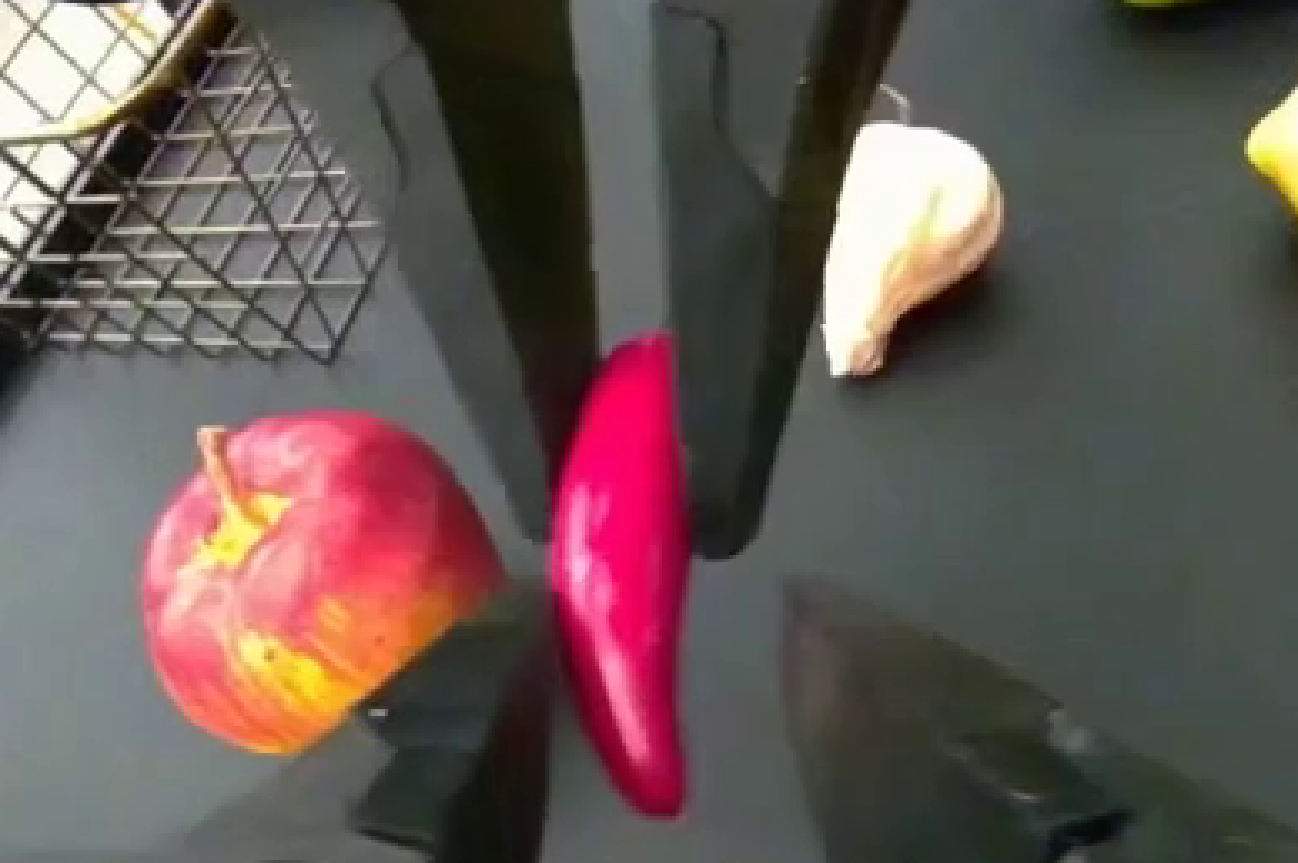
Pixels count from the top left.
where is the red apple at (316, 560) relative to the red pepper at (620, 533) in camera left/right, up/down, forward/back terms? 2.1in to the left; 0.5in down; 4.4in forward
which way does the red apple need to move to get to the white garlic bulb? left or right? right
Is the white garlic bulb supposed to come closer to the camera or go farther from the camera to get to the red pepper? closer
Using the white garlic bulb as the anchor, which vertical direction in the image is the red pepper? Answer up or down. down
